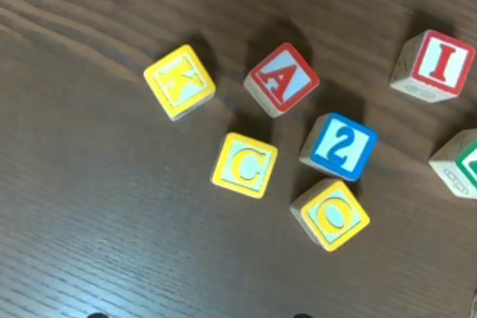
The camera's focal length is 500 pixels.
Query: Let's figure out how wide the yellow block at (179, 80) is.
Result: Roughly 3.0 centimetres
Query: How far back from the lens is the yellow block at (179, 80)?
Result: Roughly 27.1 centimetres
